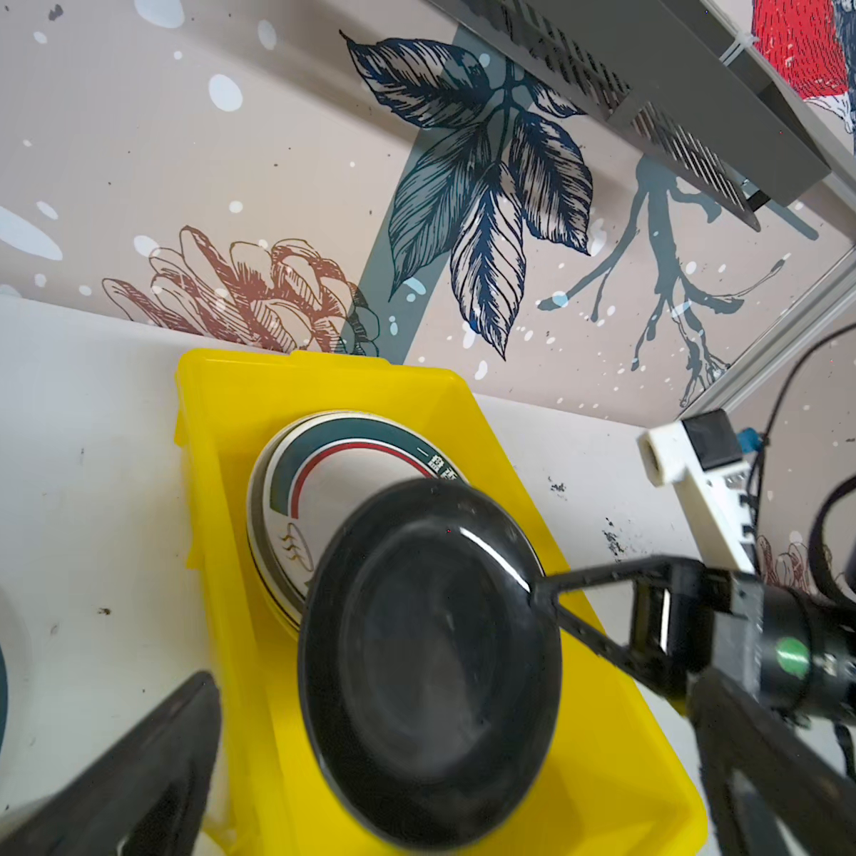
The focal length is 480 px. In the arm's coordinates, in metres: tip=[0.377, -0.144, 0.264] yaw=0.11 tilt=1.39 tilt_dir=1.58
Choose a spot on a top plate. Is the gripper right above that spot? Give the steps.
Top plate: at (339, 456)
Going straight down, the gripper lands: below the picture
Gap right in the picture ≈ 0.001 m
Gap up in the picture ≈ 0.240 m
Picture right, in the arm's axes = (cos(yaw), sin(yaw)) = (cos(0.11), sin(0.11)) = (0.994, 0.110)
Picture up, in the arm's axes = (-sin(yaw), cos(yaw)) = (-0.110, 0.994)
Move = gap right × picture right + gap up × picture up = 0.001 × (0.994, 0.110) + 0.240 × (-0.110, 0.994) = (-0.025, 0.239) m
New position = tip + move = (0.377, -0.144) + (-0.025, 0.239) = (0.352, 0.095) m
Length of the move = √((-0.025)² + 0.239²) = 0.240 m
Lined up (within 0.02 m)? 0.240 ≥ 0.02, so no
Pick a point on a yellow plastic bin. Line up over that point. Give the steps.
Yellow plastic bin: at (610, 797)
Going straight down, the gripper lands: below the picture
Gap right in the picture ≈ 0.233 m
Gap up in the picture ≈ 0.061 m
Picture right, in the arm's axes = (cos(yaw), sin(yaw)) = (cos(0.11), sin(0.11)) = (0.994, 0.110)
Picture up, in the arm's axes = (-sin(yaw), cos(yaw)) = (-0.110, 0.994)
Move = gap right × picture right + gap up × picture up = 0.233 × (0.994, 0.110) + 0.061 × (-0.110, 0.994) = (0.225, 0.086) m
New position = tip + move = (0.377, -0.144) + (0.225, 0.086) = (0.602, -0.058) m
Length of the move = √(0.225² + 0.086²) = 0.241 m
Lined up to begin with (within 0.02 m)? 0.241 ≥ 0.02, so no
